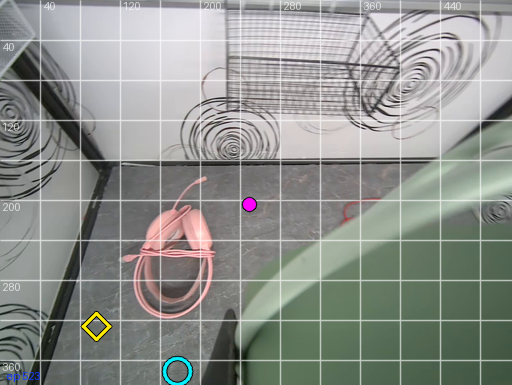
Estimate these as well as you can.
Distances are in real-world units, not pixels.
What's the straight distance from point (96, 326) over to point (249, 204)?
Roughly 17.5 inches in a straight line.
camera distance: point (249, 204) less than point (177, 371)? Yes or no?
No.
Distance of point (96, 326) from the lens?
About 17.5 inches.
